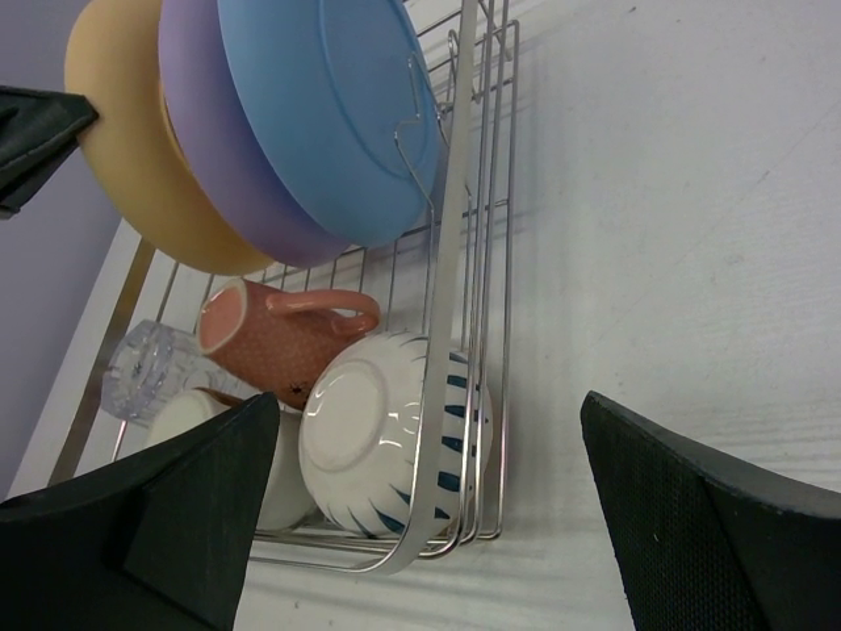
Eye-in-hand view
* **fingertip distance (the bowl at pixel (381, 434)):** 91 mm.
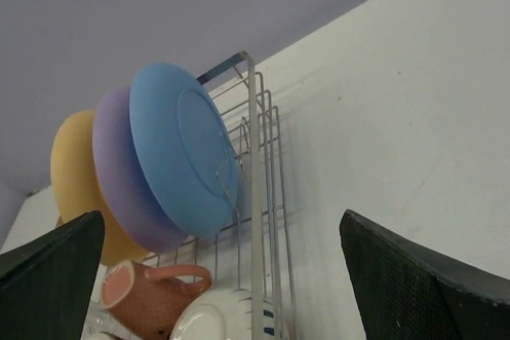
* **fingertip distance (the blue plate at pixel (184, 161)):** 225 mm.
